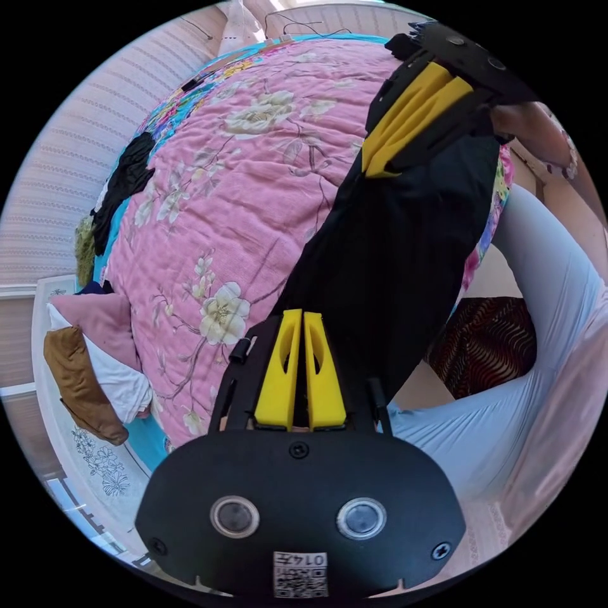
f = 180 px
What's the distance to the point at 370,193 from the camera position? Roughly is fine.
~19 cm

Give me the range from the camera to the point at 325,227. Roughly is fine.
~21 cm

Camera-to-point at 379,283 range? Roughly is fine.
~20 cm

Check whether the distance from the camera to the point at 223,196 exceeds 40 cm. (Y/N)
N

